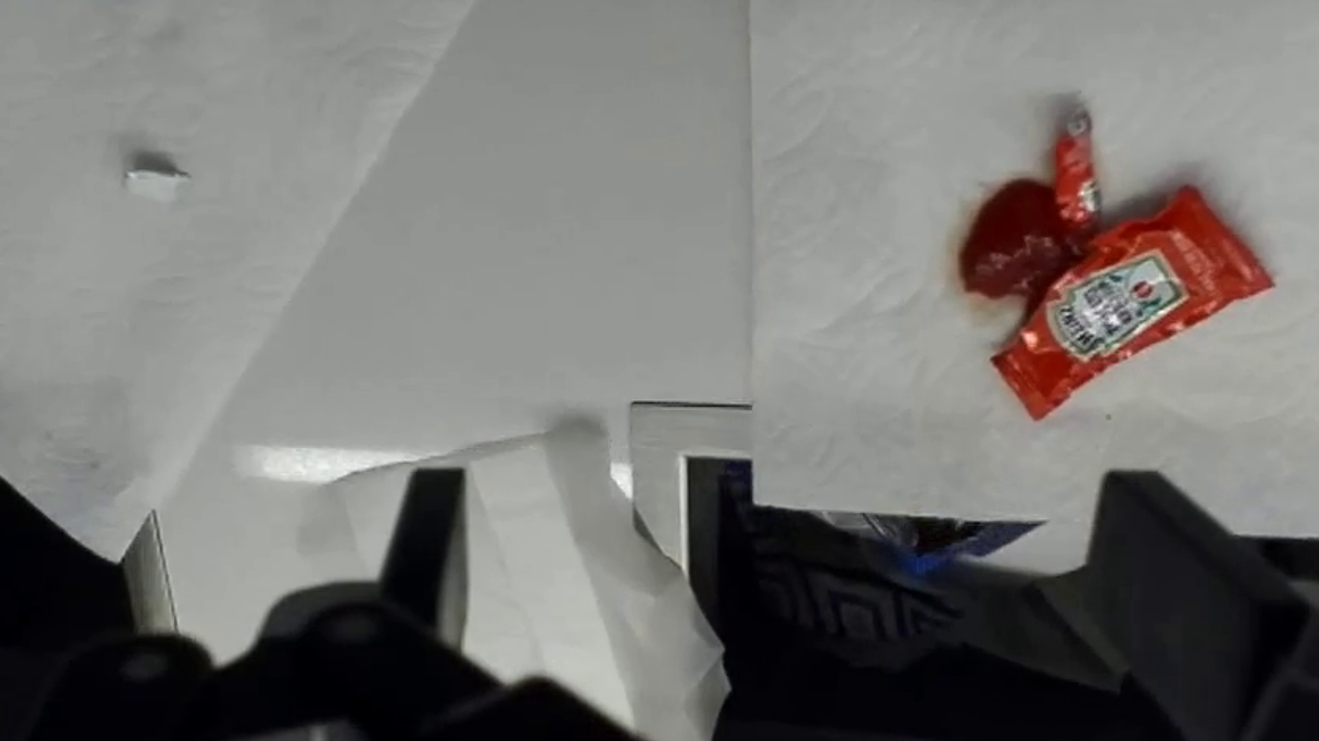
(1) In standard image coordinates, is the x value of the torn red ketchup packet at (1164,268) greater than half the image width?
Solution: Yes.
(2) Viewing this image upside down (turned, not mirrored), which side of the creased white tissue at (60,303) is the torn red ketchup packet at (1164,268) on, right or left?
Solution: Left.
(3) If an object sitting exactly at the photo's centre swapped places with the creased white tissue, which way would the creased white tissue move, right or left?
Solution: Right.
